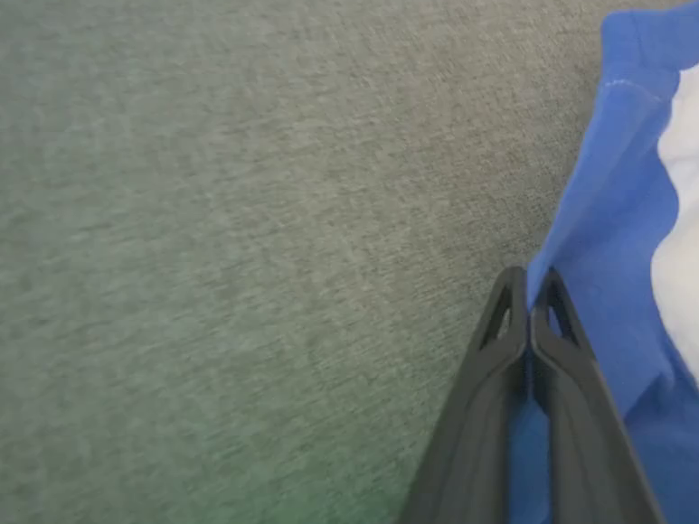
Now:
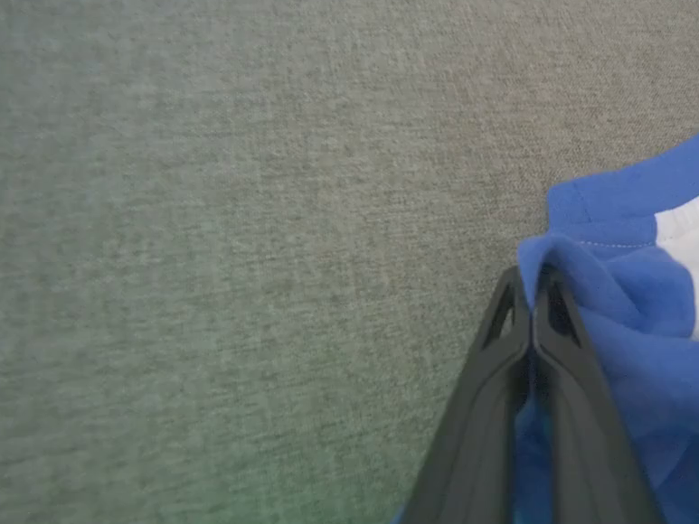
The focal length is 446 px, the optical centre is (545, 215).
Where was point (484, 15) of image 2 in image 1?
[223, 42]
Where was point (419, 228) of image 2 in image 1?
[130, 364]
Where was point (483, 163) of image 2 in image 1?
[219, 252]
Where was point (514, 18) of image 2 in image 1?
[265, 37]
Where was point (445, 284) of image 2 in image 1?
[171, 431]
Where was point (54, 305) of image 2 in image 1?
out of view
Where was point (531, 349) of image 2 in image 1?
on the gripper
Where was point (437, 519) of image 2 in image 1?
on the gripper
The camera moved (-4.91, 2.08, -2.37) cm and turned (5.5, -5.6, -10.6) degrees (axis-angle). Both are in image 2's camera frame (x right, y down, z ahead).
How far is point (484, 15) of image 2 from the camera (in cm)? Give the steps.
Match in image 1: (223, 42)
Lens distortion: too large to triangulate
Depth ~ 16.5 cm
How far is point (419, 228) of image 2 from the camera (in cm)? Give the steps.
Match in image 1: (130, 364)
Lens distortion: too large to triangulate
Depth ~ 11.9 cm
